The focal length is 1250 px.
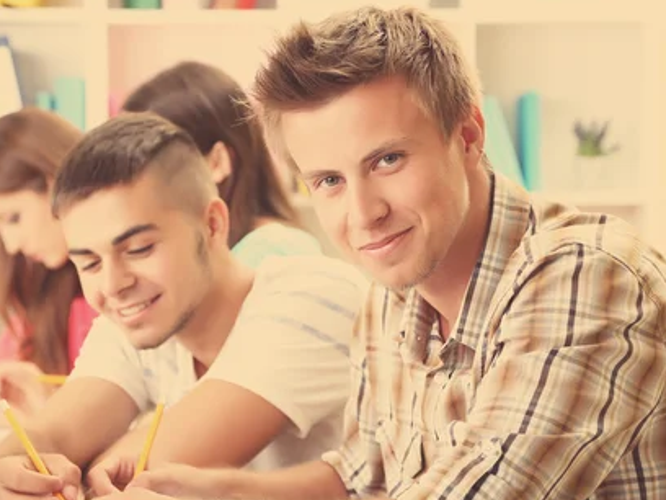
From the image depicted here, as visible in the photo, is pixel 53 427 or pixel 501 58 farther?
pixel 501 58

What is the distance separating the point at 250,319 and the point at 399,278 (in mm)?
476

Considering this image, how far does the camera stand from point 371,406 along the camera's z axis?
1.52 meters

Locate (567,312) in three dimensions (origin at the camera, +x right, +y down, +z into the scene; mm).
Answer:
(205, 55, 1101)

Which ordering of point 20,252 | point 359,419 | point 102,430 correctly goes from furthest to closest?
point 20,252 → point 102,430 → point 359,419

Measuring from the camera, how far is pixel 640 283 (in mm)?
1127

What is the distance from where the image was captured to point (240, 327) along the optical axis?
1.73 metres

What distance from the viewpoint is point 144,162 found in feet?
5.93

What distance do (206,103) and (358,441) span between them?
1211 millimetres

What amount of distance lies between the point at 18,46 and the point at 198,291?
5.81ft

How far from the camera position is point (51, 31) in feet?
11.0

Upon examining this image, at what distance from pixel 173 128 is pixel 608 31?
170cm

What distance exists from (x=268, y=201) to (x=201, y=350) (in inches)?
28.5

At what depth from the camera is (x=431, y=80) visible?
4.23 ft

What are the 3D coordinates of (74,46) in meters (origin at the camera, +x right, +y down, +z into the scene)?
(-0.69, -0.54, 3.37)

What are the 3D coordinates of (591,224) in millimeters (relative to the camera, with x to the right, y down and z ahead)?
(249, -24, 1212)

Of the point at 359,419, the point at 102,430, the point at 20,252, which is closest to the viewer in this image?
the point at 359,419

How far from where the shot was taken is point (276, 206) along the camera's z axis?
8.37 ft

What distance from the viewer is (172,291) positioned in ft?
5.81

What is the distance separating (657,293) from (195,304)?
834 mm

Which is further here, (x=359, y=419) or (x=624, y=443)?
(x=359, y=419)

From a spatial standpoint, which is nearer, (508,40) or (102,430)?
(102,430)

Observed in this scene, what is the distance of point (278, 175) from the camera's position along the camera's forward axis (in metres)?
2.57
